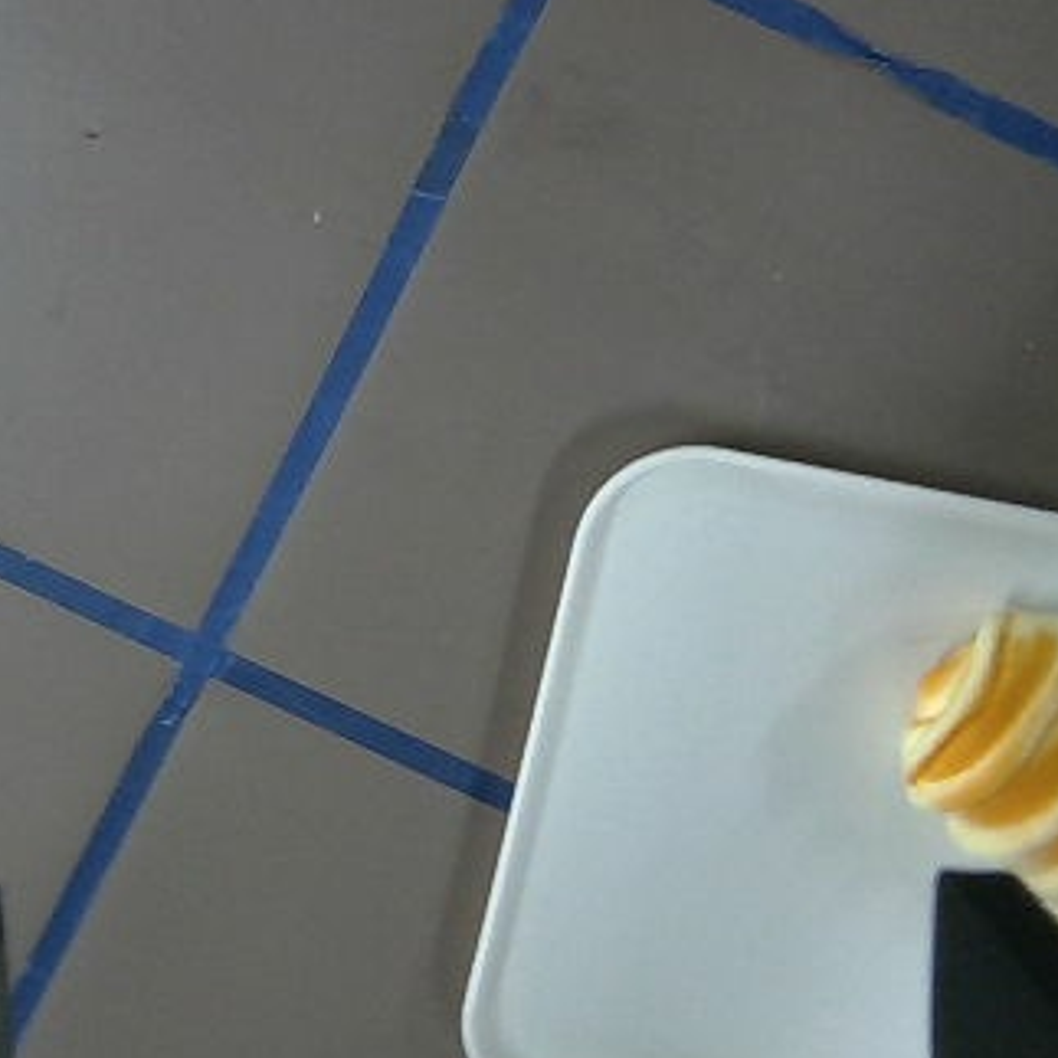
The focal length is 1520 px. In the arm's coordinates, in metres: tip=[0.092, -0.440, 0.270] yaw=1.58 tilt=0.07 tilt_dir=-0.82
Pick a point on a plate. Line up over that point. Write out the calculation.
Plate: at (702, 971)
Spot straight below the gripper: (450, 422)
Offset right in the picture: about 0.074 m
Offset up in the picture: about -0.172 m
Picture right, in the arm's axes = (cos(yaw), sin(yaw)) = (cos(1.58), sin(1.58)) = (-0.009, 1.000)
Picture up, in the arm's axes = (-sin(yaw), cos(yaw)) = (-1.000, -0.009)
Move = offset right * picture right + offset up * picture up = 0.074 * (-0.009, 1.000) + (-0.172) * (-1.000, -0.009) = (0.171, 0.076) m
New position = tip + move = (0.092, -0.440) + (0.171, 0.076) = (0.263, -0.364) m
Distance to move = sqrt(0.171^2 + 0.076^2) = 0.187 m
Lined up already (within 0.02 m)? 0.187 >= 0.02, so no
